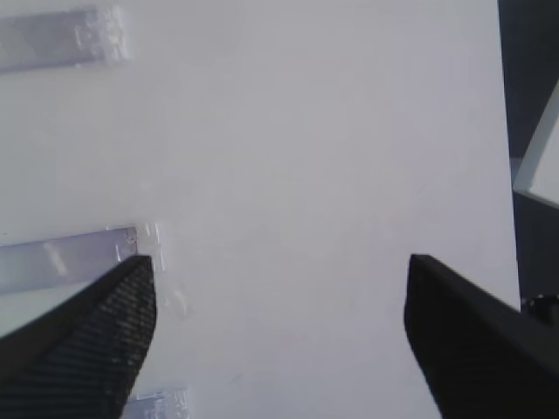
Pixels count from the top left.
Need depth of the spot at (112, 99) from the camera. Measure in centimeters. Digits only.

29

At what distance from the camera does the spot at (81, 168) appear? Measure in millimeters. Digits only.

295

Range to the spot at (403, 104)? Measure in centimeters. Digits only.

32

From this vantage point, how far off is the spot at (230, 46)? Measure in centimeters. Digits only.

30

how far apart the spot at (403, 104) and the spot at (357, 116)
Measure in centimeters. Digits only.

4

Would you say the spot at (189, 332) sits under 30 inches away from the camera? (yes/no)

yes

